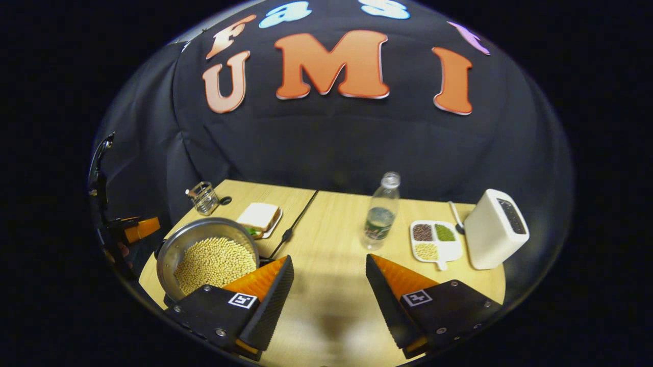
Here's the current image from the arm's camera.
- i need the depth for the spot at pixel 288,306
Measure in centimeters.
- 26.3cm
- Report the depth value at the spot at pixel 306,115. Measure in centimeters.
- 49.0cm
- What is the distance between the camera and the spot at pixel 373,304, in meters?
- 0.264m
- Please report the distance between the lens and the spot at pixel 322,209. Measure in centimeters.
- 54.4cm
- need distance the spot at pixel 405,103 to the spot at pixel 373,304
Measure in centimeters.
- 61.9cm
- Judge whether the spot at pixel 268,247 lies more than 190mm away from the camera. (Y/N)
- Y
